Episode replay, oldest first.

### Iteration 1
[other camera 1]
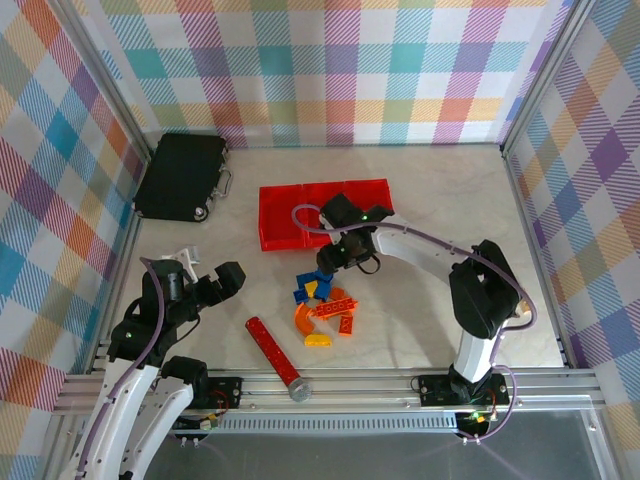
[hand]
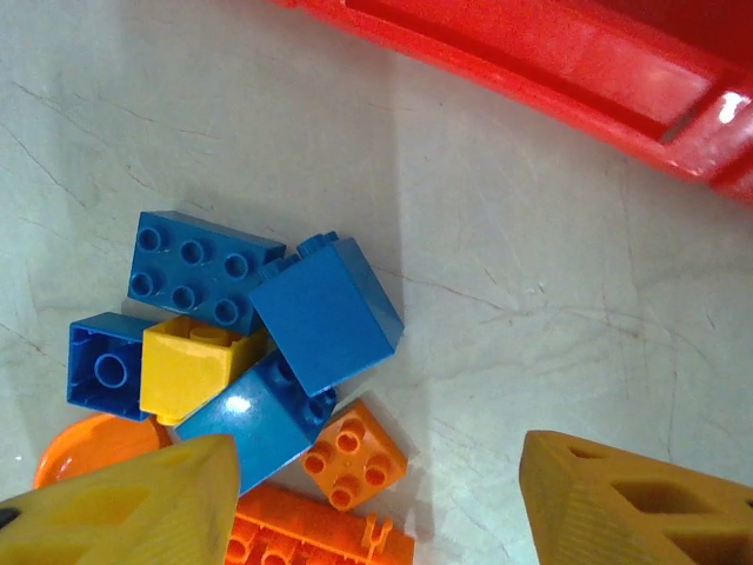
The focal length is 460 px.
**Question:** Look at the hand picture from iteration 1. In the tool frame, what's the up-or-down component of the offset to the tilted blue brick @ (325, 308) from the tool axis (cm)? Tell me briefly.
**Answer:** 0.4 cm up in the wrist view.


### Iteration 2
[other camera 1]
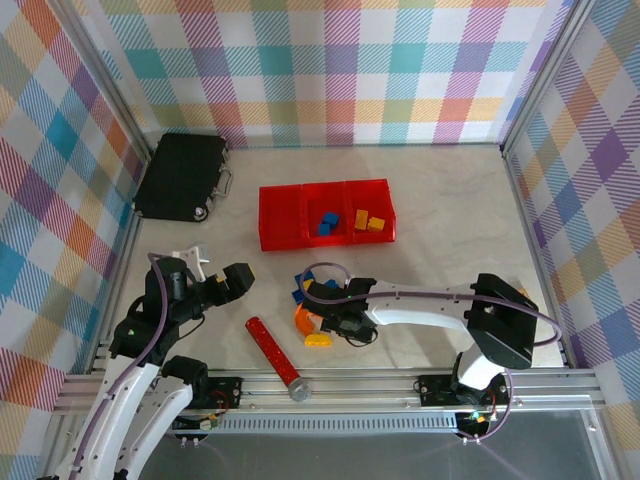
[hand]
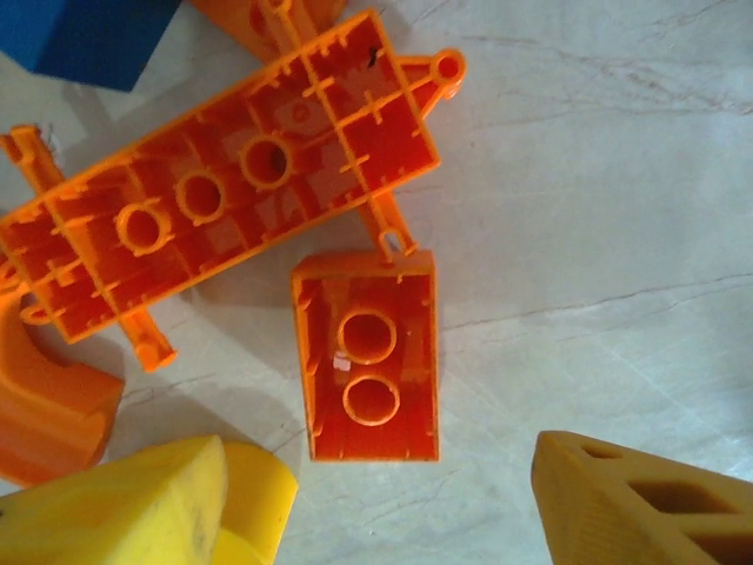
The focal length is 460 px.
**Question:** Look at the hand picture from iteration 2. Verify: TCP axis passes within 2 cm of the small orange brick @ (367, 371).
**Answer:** Yes

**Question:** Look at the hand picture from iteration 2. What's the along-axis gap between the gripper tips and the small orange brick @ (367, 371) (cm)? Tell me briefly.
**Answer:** Around 2.0 cm to go.

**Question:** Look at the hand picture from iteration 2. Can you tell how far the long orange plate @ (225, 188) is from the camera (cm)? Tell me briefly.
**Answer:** I'd estimate 9.7 cm.

